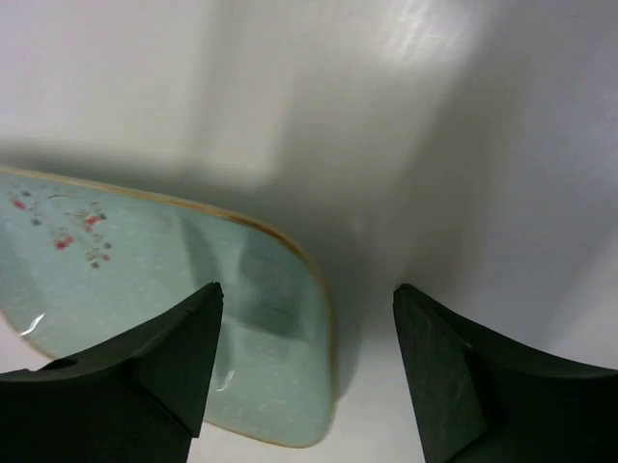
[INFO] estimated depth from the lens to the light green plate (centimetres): 20.6
